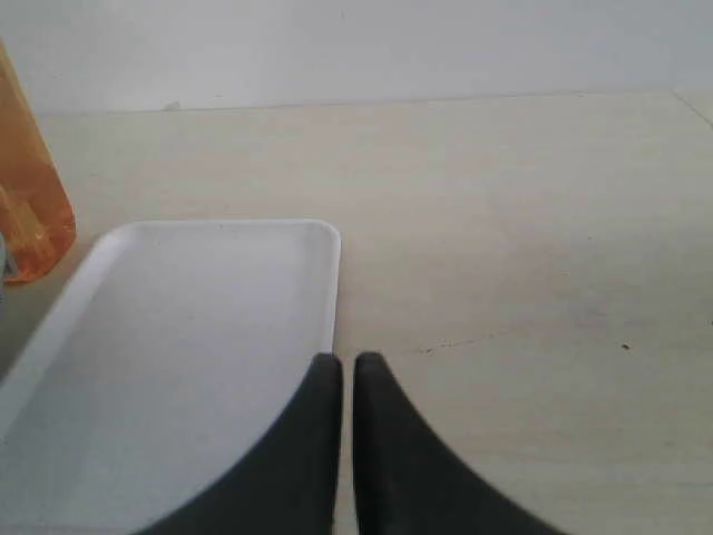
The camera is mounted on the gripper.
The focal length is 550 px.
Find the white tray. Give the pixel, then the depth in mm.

(191, 336), 361 millimeters

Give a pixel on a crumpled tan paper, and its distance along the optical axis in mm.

no crumpled tan paper visible

